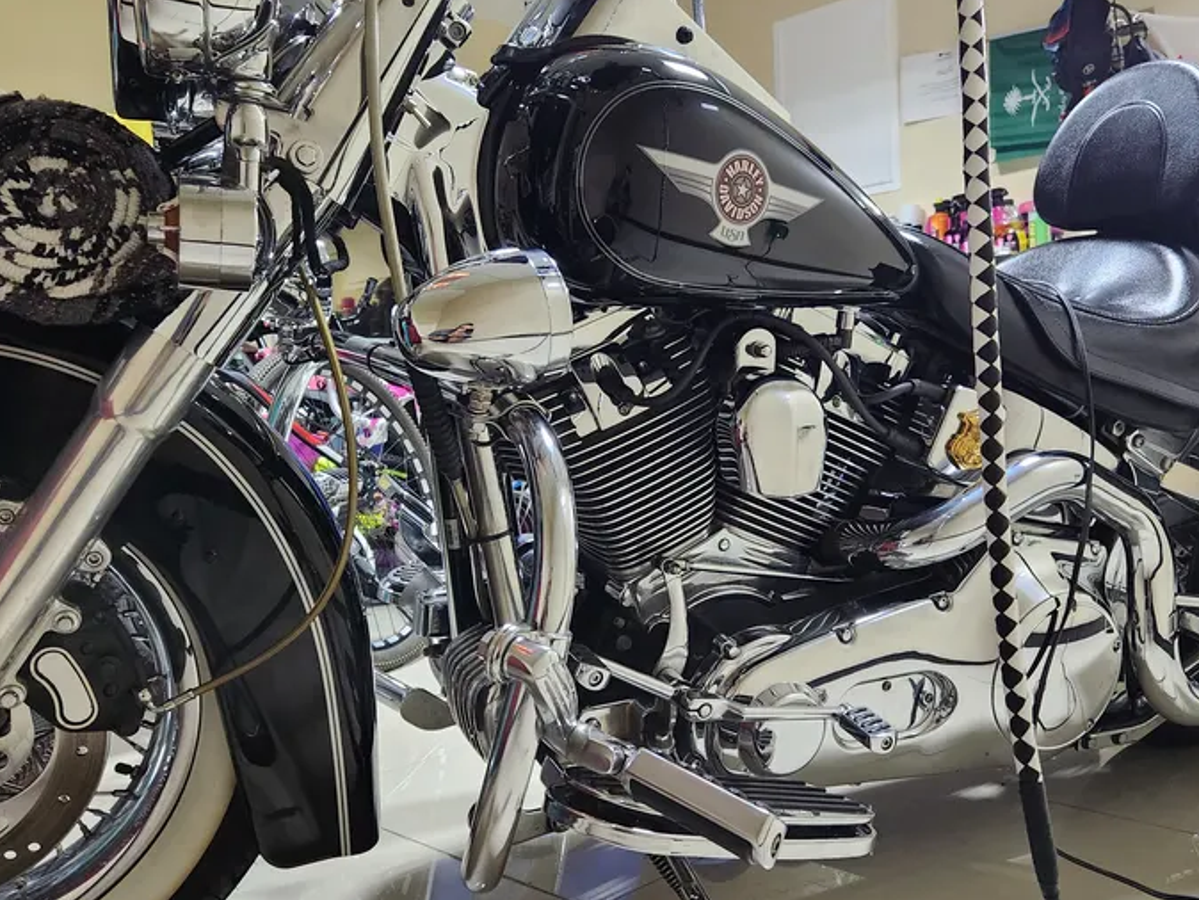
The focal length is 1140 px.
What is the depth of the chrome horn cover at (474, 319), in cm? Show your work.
Edges: (397, 319), (573, 319)
Real size ~ 14.4 cm
Size in the image = 573 - 397 = 176 px
Depth = focal length * real size / size in the image = 1140 * 14.4 / 176 = 93.3 cm
